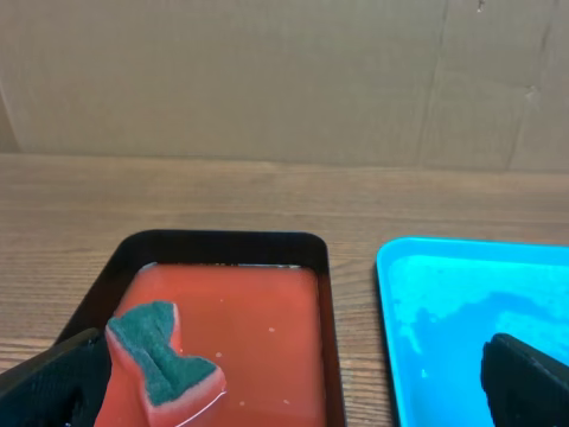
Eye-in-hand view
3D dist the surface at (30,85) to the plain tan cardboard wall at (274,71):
37.9 centimeters
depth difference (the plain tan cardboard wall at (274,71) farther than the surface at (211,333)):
25.3 centimeters
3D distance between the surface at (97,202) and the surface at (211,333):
28.8 centimeters
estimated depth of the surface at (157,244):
37.2 centimeters
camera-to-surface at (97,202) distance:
50.2 centimeters
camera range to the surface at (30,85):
60.1 centimeters
